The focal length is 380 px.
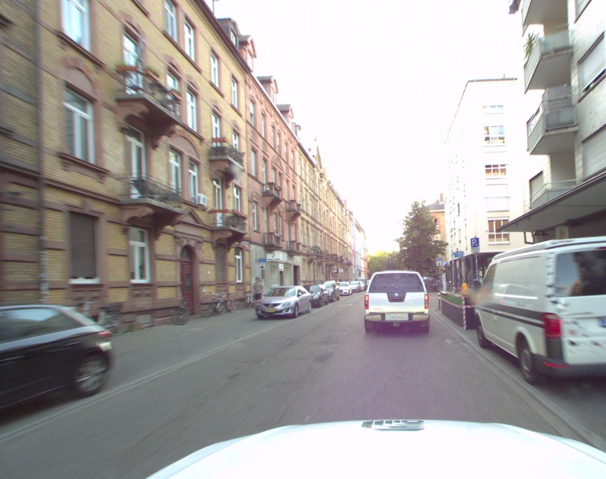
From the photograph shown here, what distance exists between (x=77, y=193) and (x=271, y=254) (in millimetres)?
16375

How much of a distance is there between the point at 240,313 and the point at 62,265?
32.4 feet

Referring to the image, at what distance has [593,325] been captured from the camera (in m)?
3.92

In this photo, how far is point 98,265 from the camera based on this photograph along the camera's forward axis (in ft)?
45.4

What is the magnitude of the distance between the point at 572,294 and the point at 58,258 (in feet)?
42.1

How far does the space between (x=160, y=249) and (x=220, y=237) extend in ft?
14.4

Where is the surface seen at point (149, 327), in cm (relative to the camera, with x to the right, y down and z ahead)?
(-547, 330, 1554)

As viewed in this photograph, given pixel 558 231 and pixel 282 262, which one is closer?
pixel 558 231

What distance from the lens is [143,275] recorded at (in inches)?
643

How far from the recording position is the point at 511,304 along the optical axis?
5.27 meters

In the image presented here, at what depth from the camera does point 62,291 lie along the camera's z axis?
40.3ft

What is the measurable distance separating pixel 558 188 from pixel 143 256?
1574cm

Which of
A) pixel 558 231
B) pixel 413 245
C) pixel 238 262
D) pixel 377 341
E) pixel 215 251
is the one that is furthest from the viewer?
pixel 413 245

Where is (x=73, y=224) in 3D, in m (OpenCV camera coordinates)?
(-6.53, -0.34, 13.20)

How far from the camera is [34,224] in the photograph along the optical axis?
1177 centimetres

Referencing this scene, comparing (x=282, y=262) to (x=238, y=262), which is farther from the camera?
(x=282, y=262)

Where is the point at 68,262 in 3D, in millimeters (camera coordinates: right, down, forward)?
(-6406, 731, 12523)

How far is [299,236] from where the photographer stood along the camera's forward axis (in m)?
39.0

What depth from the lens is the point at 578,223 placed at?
12811 millimetres

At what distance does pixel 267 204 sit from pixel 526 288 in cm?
2493

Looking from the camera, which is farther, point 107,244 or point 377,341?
point 107,244

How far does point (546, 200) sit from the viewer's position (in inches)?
487

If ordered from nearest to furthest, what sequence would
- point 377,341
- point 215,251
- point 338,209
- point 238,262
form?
point 377,341
point 215,251
point 238,262
point 338,209
